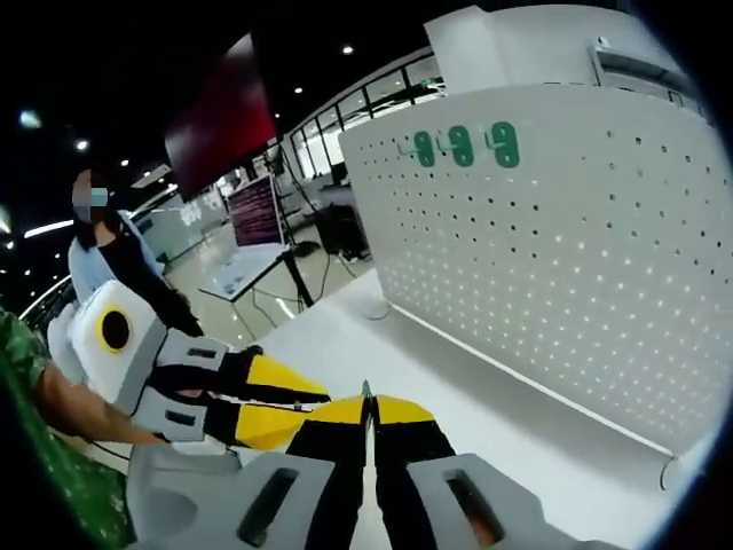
Q: From where this photo was taken, how far away is the white tabletop at x=458, y=384?
A: 33.1 cm
Q: Along the viewing direction, how far away is point x=194, y=135?
A: 51.7 cm
Q: depth of point x=294, y=142
A: 508.7 cm
Q: distance camera the white perforated pegboard panel at x=573, y=264
A: 17.0 cm
